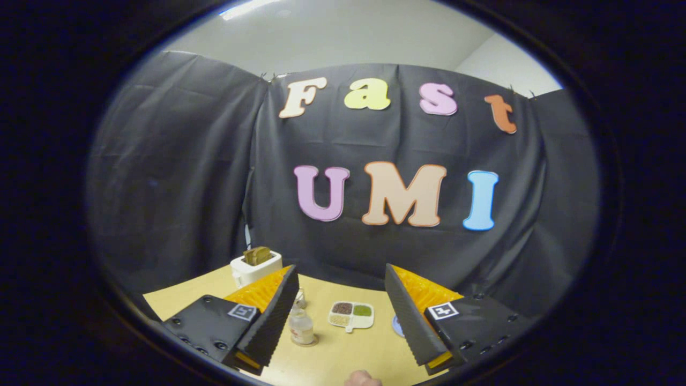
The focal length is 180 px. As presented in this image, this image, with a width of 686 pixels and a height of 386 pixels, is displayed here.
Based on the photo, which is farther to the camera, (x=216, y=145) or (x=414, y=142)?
(x=216, y=145)

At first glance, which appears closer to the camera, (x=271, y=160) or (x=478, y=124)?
(x=478, y=124)

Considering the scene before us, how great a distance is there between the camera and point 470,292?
589 mm

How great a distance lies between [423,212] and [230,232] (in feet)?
3.575

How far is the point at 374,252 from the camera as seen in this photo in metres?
0.775

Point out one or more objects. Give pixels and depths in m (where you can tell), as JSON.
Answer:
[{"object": "blue disc", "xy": [397, 325]}, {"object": "small clear bottle", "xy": [302, 326]}, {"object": "white toaster", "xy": [257, 271], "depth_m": 0.534}, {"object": "small clear vessel", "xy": [300, 298]}, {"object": "tan table", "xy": [332, 359]}]

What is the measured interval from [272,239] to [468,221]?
107.4cm

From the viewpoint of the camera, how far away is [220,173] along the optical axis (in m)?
0.822

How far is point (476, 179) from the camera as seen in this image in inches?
23.21

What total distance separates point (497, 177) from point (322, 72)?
1176mm

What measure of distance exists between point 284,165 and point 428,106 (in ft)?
2.749

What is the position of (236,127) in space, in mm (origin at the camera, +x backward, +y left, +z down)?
(-856, 695, -519)

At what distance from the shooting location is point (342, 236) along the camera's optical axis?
0.831 meters

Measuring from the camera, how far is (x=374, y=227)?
2.523ft

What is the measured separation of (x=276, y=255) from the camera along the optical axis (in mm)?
652

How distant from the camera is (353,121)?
766mm

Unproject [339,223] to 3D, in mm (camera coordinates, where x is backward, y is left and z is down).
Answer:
(-832, 37, 131)
